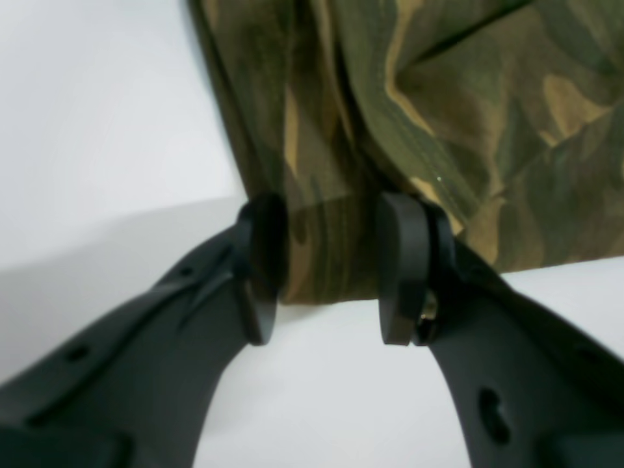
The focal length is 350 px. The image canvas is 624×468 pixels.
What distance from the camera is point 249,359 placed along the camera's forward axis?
144 mm

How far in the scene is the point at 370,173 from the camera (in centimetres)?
11.3

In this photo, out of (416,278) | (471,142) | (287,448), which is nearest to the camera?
(416,278)

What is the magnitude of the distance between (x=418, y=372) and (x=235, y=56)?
131mm

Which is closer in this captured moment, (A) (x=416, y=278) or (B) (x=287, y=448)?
(A) (x=416, y=278)

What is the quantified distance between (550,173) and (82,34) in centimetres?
16.0

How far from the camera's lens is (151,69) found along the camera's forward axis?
0.118 metres

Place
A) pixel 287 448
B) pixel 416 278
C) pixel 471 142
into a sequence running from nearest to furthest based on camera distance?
pixel 416 278 < pixel 471 142 < pixel 287 448

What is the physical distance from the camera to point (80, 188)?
0.132 meters

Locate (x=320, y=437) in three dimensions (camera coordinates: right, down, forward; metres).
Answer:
(0.004, 0.087, 0.149)

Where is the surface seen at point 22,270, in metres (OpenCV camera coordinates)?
(-0.111, 0.014, 0.143)

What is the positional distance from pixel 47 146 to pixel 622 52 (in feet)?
0.649

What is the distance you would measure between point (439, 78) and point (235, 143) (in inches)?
2.66

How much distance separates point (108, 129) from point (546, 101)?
146mm

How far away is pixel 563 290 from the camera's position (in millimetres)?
142

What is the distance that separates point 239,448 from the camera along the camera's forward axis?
0.508 ft

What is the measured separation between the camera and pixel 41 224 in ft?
0.450

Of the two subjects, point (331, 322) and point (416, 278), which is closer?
point (416, 278)

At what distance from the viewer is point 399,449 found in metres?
0.148

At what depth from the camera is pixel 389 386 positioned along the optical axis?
14.1 centimetres

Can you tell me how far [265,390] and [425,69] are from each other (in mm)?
133

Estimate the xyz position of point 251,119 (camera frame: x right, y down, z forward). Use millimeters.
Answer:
(-18, -36, 113)
